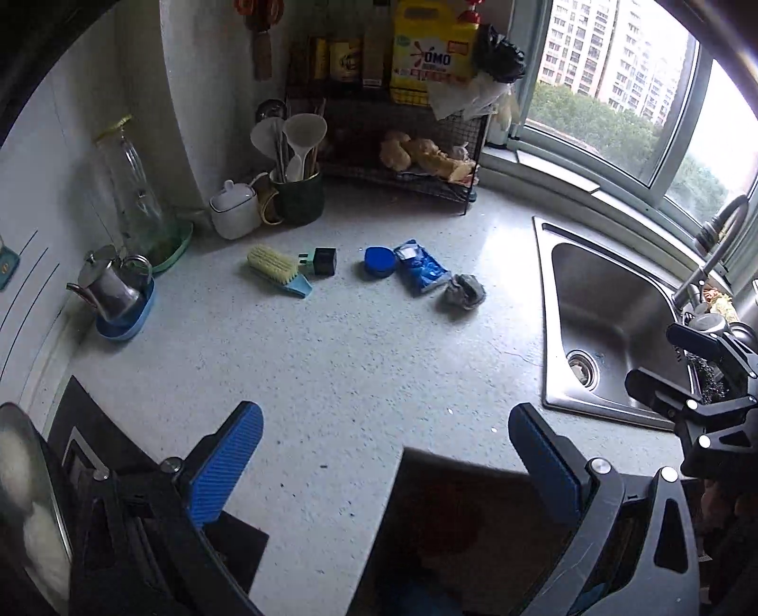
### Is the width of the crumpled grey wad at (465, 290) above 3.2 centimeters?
Yes

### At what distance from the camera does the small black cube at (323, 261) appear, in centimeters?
35.0 centimeters

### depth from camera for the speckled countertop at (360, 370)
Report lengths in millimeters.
291 millimeters

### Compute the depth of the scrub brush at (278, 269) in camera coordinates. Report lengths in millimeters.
336 millimeters

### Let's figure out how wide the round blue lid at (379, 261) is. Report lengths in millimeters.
43 millimeters

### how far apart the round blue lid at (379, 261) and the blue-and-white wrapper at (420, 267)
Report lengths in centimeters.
5.2 centimeters

